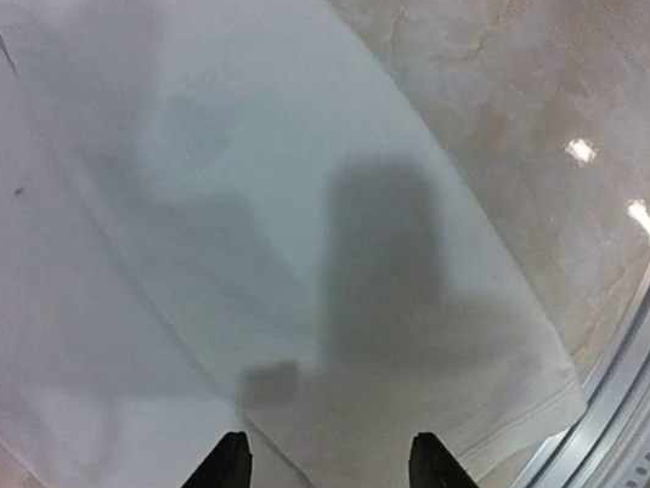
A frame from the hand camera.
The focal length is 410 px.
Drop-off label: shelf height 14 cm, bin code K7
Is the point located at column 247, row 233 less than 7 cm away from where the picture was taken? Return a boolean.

false

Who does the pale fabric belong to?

I can't tell who owns it from a photo.

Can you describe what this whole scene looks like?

A pale, whitish piece of fabric is spread over a shiny, marbled beige surface, with soft shadows falling across it. Two dark gripper tips show at the bottom edge, and a silvery metal track runs along the lower right.

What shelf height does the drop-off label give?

The label gives a shelf height of 14 cm.

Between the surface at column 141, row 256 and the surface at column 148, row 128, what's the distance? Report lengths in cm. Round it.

5 cm

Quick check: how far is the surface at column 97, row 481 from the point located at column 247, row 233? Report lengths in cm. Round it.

14 cm

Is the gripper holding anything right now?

No, the two dark tips are apart with nothing visibly held between them.

